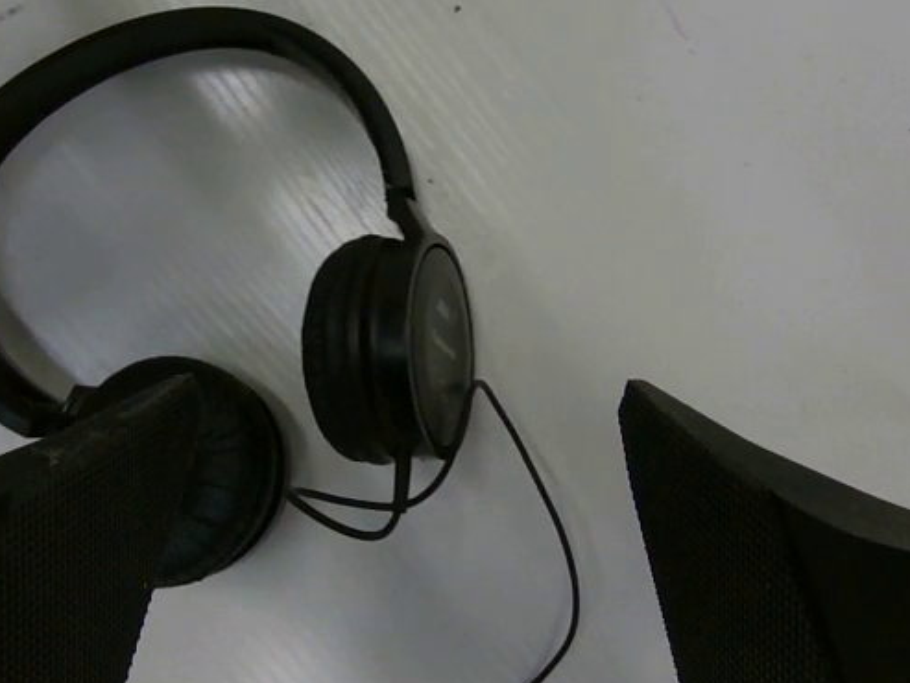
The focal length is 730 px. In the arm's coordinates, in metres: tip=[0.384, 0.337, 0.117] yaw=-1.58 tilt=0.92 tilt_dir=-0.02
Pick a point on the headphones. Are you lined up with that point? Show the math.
Headphones: pixel (388, 322)
Where the gripper would land if lowered straight down: (411, 383)
Offset right in the image ≈ -0.006 m
Offset up in the image ≈ 0.016 m
Image right, in the arm's axes = (cos(yaw), sin(yaw)) = (cos(-1.58), sin(-1.58)) = (-0.009, -1.000)
Image up, in the arm's axes = (-sin(yaw), cos(yaw)) = (1.000, -0.009)
Move = offset right · image right + offset up · image up = -0.006 · (-0.009, -1.000) + 0.016 · (1.000, -0.009) = (0.016, 0.006) m
Target = tip + move = (0.384, 0.337) + (0.016, 0.006) = (0.400, 0.343) m
Distance to move = √(0.016² + 0.006²) = 0.017 m
Lined up (within 0.02 m)? 0.017 < 0.02, so yes
